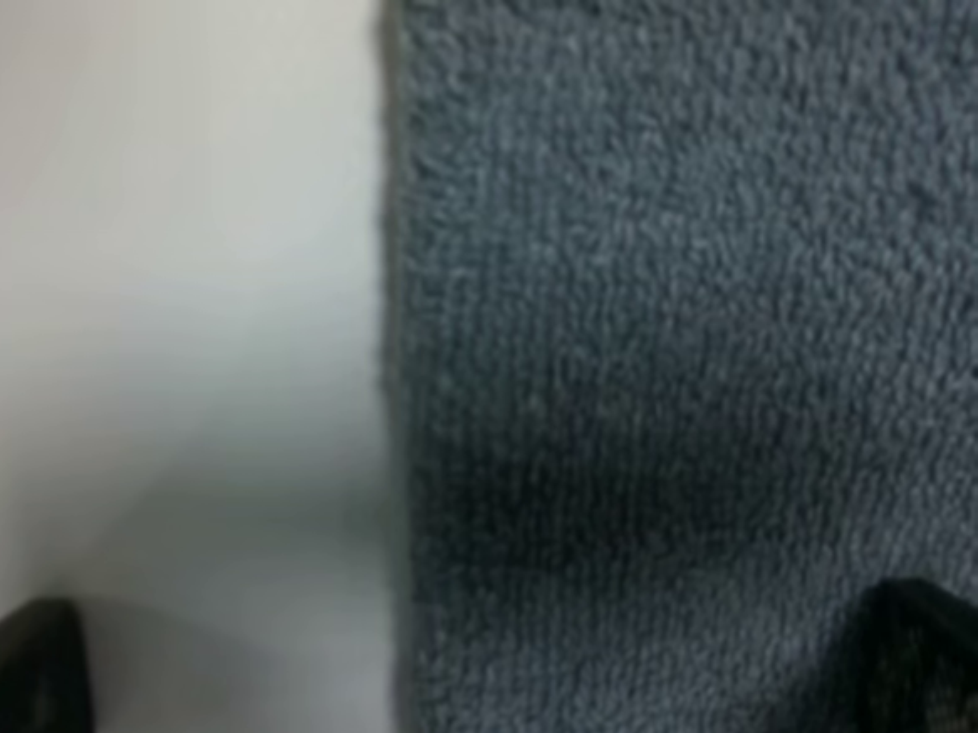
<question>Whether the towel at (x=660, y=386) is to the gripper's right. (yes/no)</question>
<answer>Yes</answer>
